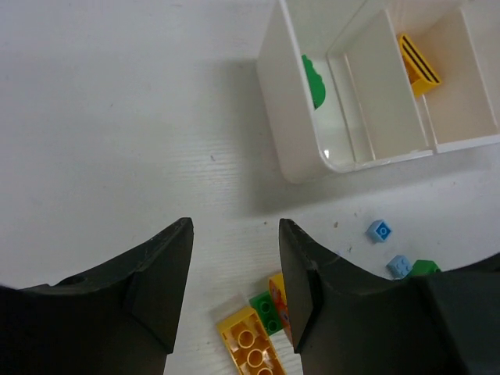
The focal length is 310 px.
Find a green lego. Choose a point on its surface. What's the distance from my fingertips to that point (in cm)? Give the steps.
Where the fingertips would meet: at (239, 225), depth ≈ 14.9 cm
Green lego: at (262, 304), depth ≈ 24.6 cm
Forward = object depth − fingertip depth = 24.6 − 14.9 = 9.7 cm
Right of the fingertips ≈ 1.5 cm
Down from the fingertips ≈ 7.4 cm
Straight-line distance = √(forward² + right² + down²) = √(9.7² + 1.5² + 7.4²) = 12.3 cm
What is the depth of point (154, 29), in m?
0.27
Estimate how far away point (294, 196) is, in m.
0.28
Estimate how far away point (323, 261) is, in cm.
9.0
